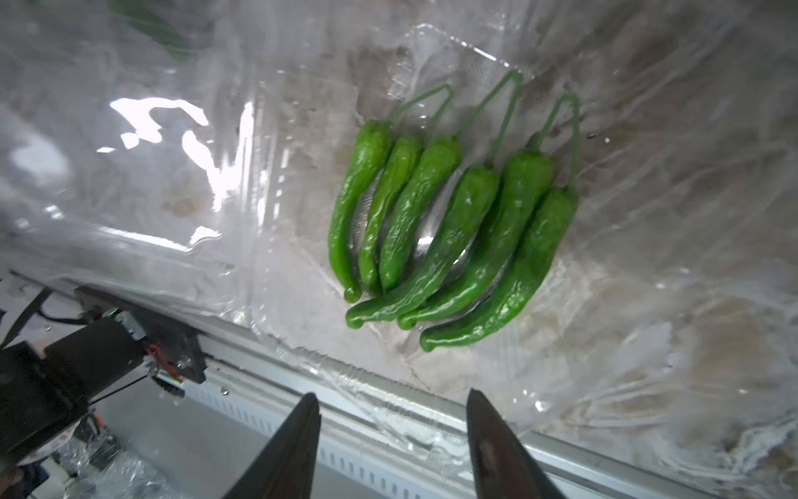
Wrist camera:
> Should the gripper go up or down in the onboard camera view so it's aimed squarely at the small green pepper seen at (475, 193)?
up
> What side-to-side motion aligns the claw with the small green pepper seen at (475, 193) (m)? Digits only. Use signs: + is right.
+0.033
